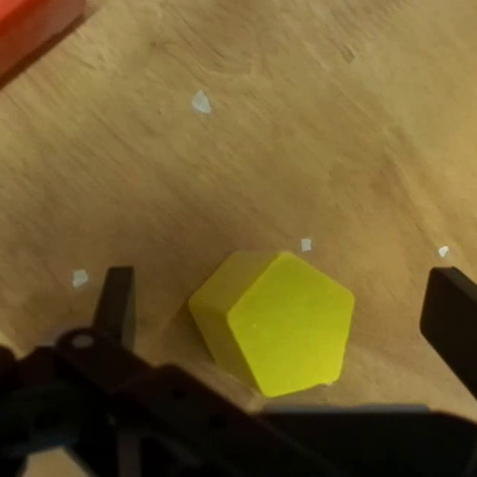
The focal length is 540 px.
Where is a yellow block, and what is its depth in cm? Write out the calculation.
Pixel: (289, 323)
Edge pixels: (236, 377), (313, 267)
Apparent span = √((313 − 236)² + (377 − 267)²) = 134 px
Actual span ≈ 4.3 cm
Distance = focal length × actual span ÷ apparent span = 540 × 4.3 ÷ 134 = 17.3 cm
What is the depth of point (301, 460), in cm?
7.3
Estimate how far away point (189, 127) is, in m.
0.199
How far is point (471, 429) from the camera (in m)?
0.091
